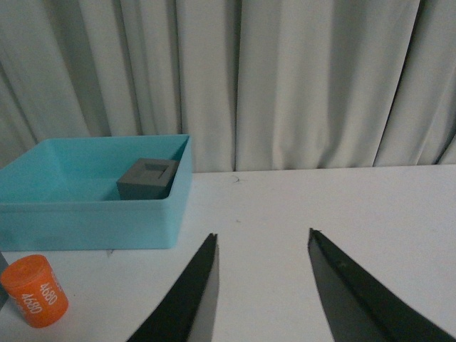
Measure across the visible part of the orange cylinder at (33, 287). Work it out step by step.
Physical size ≈ 9.2 cm
Opposite edges: (17, 260), (54, 322)
Size in pixels = √((54 − 17)² + (322 − 260)²) = 72 px
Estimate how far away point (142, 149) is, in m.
0.61
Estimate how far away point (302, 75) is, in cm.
55.2
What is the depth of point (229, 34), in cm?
51.8
